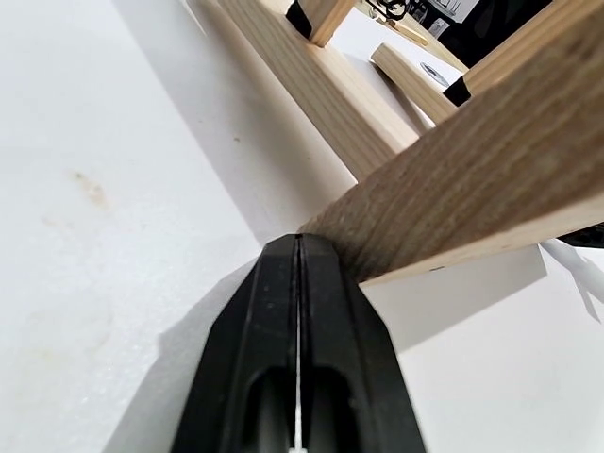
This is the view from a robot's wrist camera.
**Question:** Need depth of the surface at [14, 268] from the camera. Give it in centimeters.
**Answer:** It's roughly 6.7 cm from the lens.

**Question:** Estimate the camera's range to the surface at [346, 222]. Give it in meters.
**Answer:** Estimated at 0.086 m.

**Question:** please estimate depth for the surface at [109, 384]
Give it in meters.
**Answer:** Roughly 0.066 m from the viewpoint.

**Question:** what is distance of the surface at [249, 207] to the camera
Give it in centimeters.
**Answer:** That's 11.1 cm.

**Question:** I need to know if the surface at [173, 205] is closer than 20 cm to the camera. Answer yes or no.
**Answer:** Yes

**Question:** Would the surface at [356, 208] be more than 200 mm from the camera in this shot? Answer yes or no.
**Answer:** No

